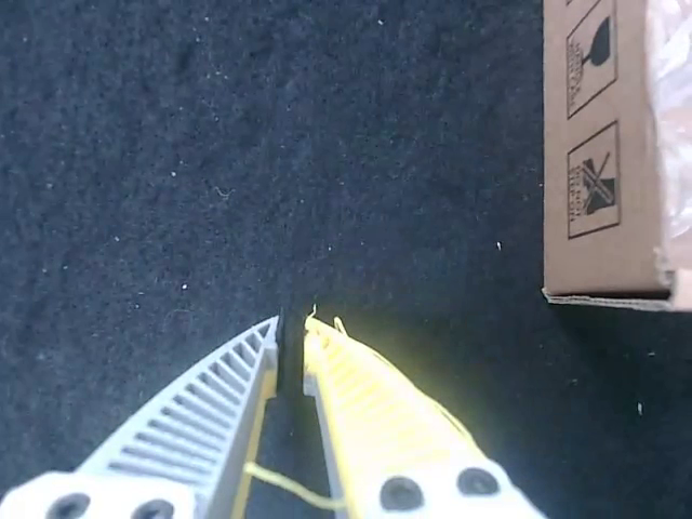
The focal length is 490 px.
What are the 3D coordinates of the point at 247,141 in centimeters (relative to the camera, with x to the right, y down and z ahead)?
(-2.7, -3.5, 15.4)

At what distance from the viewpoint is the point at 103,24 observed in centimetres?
16.3

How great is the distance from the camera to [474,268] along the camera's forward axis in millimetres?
148

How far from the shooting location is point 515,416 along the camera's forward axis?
14.4 centimetres

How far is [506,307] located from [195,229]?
9.5 cm

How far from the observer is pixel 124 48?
162 mm

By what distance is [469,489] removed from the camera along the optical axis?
0.077 m

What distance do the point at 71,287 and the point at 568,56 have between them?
156mm

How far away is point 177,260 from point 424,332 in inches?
3.00

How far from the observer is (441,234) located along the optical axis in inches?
5.85

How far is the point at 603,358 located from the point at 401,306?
61 mm

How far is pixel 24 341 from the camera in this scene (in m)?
0.148

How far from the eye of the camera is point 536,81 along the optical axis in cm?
15.1

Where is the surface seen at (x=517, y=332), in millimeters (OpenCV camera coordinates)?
(54, 24, 146)

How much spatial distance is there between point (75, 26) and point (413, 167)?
0.121m

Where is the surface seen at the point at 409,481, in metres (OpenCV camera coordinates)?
(0.012, 0.035, 0.076)

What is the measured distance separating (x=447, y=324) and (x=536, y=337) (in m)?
0.026

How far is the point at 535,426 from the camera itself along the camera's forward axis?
5.65 inches
